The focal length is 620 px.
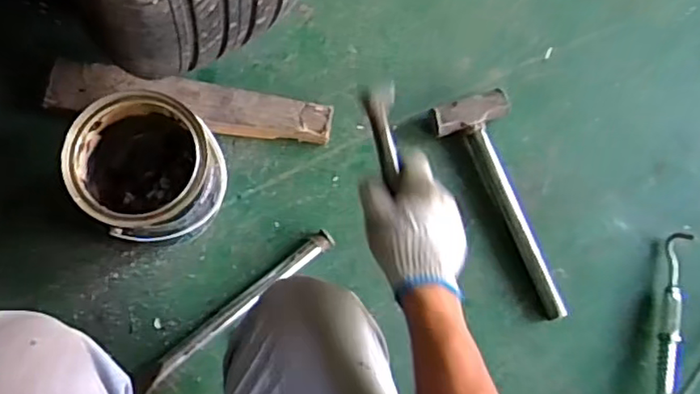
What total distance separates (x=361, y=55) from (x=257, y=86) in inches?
6.17

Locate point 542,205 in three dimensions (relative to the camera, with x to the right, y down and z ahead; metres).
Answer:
(0.263, 0.011, 0.868)

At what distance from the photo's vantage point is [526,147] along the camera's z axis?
2.745 ft

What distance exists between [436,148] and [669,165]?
1.078 ft

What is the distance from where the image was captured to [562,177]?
846mm

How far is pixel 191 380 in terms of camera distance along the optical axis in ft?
2.57

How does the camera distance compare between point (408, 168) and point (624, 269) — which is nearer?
point (408, 168)

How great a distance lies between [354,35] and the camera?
90.5cm

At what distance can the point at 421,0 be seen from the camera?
929 millimetres

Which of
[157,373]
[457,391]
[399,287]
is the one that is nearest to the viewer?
[457,391]

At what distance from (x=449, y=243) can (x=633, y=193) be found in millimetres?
446

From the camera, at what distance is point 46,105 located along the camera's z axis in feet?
2.69

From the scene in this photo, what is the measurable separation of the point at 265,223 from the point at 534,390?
413mm

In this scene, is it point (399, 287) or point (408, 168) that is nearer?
point (399, 287)

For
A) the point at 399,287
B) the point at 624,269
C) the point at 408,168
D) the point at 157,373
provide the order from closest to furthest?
the point at 399,287 → the point at 408,168 → the point at 157,373 → the point at 624,269

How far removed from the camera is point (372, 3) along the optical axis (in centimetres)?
92.2

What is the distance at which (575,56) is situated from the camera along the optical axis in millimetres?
922

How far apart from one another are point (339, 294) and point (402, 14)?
483mm

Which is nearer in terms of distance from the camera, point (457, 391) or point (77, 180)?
point (457, 391)

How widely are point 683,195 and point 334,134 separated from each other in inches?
18.99

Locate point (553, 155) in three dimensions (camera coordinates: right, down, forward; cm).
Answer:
(27.2, -5.6, 85.0)

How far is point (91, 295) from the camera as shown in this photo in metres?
0.80

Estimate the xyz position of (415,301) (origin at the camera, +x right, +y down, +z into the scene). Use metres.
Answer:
(0.053, 0.085, 0.513)
